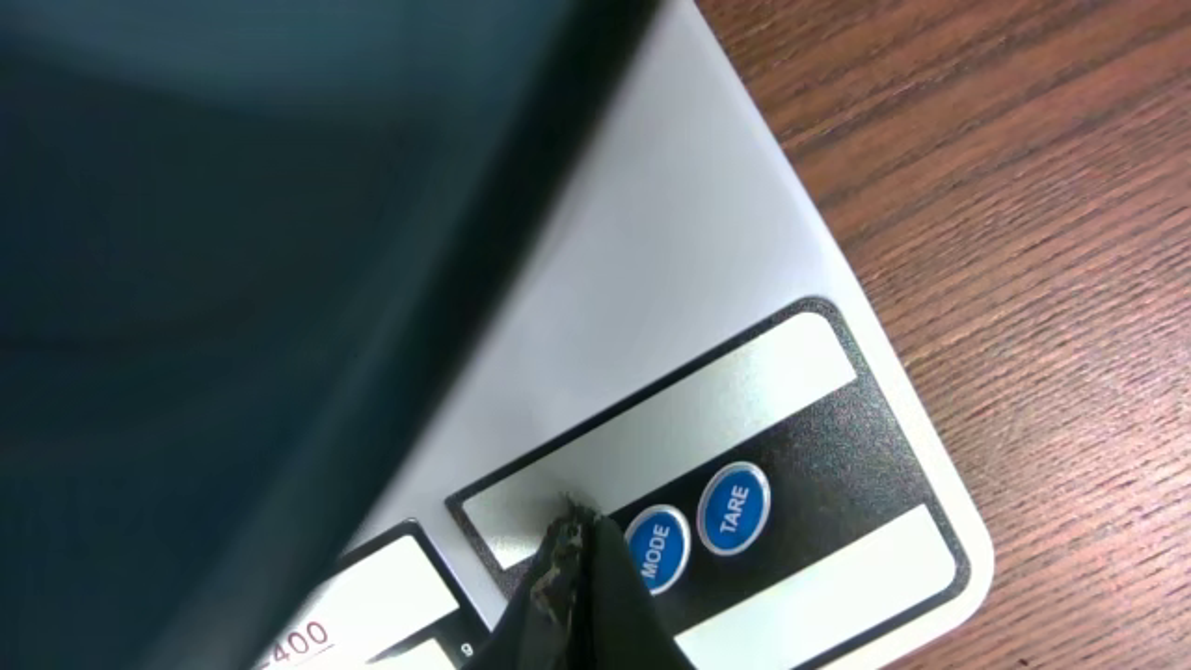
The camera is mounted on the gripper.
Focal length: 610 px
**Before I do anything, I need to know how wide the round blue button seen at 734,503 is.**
around 1.1 centimeters

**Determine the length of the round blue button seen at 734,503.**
around 1.6 centimeters

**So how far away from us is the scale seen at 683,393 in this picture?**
around 9.5 centimeters

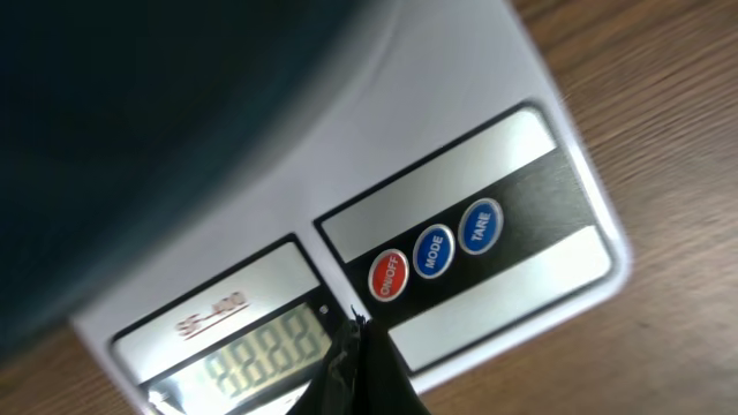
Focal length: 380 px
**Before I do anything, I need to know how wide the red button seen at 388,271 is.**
around 1.1 centimeters

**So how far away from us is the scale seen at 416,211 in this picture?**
around 10.3 centimeters

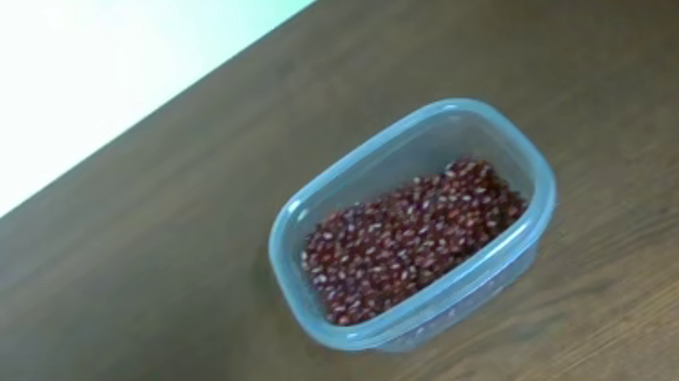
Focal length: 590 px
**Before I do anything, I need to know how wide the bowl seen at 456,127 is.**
around 16.1 centimeters

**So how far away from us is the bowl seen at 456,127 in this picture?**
around 36.6 centimeters

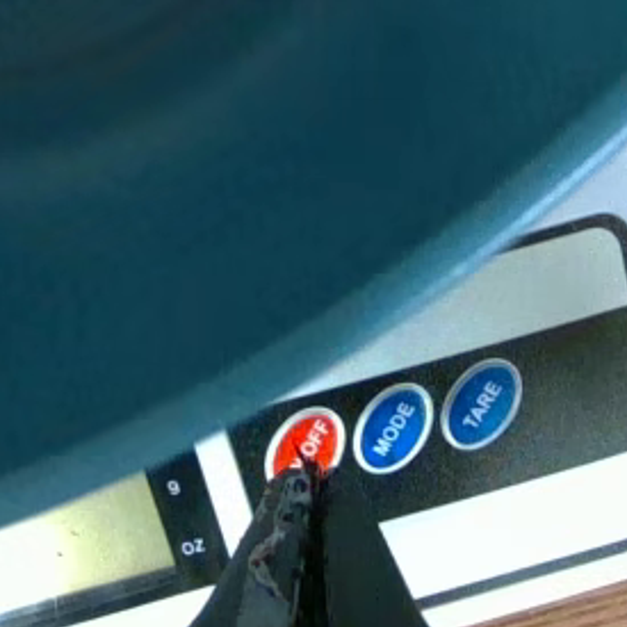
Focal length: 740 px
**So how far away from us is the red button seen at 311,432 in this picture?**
around 11.7 centimeters

